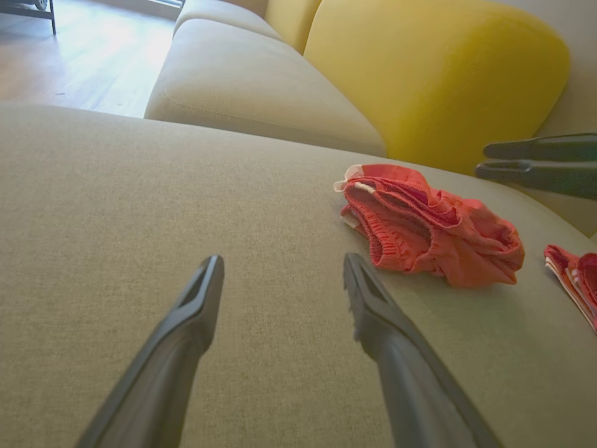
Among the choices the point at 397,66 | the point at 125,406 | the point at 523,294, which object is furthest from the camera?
the point at 397,66

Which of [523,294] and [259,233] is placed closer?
[259,233]

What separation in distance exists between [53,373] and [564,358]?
42.0 centimetres

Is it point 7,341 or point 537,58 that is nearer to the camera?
point 7,341

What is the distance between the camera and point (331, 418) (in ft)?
0.601

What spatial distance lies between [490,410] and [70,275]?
319 millimetres

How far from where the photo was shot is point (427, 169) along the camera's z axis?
58.1 cm

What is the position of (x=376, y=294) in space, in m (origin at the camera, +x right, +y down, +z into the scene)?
(0.022, 0.020, 0.085)

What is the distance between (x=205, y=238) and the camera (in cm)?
25.0

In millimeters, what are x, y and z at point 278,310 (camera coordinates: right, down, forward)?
(-14, 64, 221)

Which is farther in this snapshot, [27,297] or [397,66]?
[397,66]

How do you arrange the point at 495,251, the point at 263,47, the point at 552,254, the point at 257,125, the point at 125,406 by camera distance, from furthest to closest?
1. the point at 263,47
2. the point at 257,125
3. the point at 552,254
4. the point at 495,251
5. the point at 125,406

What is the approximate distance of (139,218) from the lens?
245 mm

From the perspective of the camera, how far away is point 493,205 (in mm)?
520

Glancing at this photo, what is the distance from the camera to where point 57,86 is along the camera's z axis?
1.285 m

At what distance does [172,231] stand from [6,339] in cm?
12.5

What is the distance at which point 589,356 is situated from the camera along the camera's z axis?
12.08 inches

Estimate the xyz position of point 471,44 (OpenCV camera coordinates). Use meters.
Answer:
(0.368, -0.384, 0.667)

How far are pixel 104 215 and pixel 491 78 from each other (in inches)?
31.01

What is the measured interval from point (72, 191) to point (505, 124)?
2.875ft

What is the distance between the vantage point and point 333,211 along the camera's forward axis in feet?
1.105

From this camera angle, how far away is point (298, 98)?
0.766 metres

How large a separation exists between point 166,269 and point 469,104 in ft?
2.465
